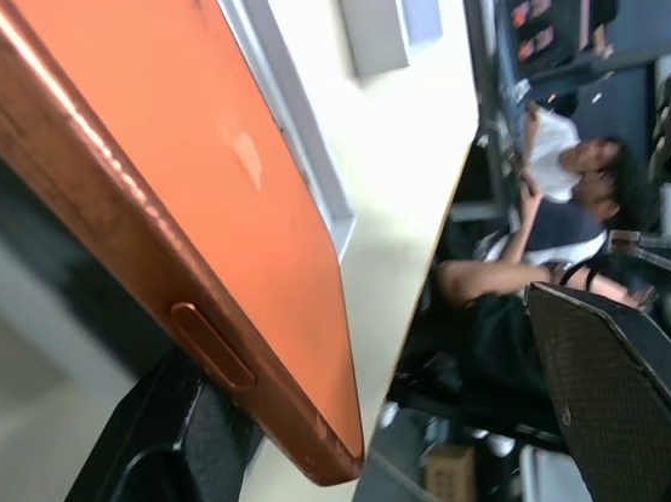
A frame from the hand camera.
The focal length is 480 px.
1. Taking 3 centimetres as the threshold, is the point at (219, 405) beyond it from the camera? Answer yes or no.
Yes.
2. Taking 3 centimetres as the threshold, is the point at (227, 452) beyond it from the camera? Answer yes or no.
Yes.
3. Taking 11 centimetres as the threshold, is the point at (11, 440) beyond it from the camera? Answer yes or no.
No.
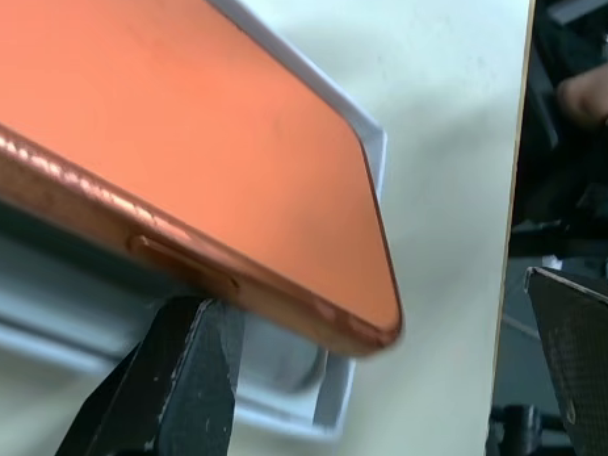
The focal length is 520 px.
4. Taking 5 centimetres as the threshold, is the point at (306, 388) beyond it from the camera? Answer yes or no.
Yes.
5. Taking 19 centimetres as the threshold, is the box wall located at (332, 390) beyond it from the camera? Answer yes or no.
No.
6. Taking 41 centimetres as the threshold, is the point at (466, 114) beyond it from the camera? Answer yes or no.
No.
